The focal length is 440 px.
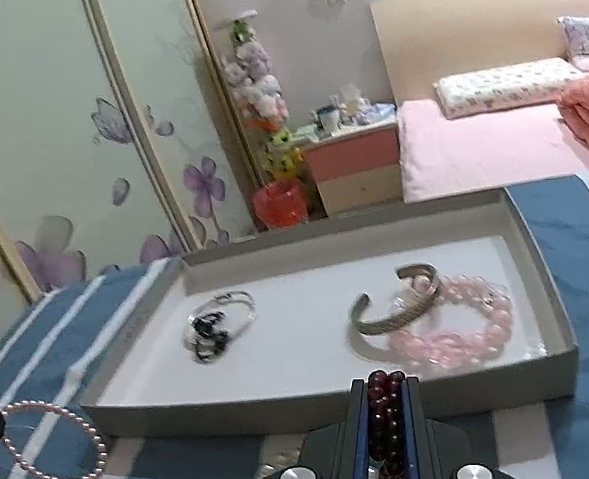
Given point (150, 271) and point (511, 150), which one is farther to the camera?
point (511, 150)

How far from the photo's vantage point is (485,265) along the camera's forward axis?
0.984ft

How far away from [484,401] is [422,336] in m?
0.072

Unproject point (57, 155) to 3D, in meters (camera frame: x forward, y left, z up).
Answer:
(1.200, 0.746, 0.269)

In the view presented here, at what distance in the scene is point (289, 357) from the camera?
29.2 cm

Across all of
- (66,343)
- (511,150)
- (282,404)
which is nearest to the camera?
(282,404)

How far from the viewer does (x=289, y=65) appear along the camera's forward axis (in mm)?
2186

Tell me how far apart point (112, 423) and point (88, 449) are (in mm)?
44

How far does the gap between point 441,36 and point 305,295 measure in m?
1.962

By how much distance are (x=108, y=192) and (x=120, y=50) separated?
1.919ft

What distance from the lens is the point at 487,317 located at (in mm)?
252

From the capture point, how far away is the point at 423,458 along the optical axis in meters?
0.077

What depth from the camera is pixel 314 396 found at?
0.677 ft

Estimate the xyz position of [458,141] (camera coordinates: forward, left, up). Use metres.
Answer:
(1.432, -0.557, 0.354)

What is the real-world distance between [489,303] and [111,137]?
4.904 ft

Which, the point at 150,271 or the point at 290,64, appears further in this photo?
the point at 290,64

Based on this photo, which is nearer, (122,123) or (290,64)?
(122,123)

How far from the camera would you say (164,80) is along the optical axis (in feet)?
5.895

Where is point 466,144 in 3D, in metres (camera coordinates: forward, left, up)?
(1.383, -0.569, 0.332)

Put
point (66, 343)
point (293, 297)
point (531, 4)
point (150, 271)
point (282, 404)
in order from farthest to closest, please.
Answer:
point (531, 4), point (150, 271), point (66, 343), point (293, 297), point (282, 404)

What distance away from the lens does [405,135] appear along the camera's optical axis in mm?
1682

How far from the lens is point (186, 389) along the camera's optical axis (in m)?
0.305

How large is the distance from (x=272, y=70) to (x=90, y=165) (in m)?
1.211
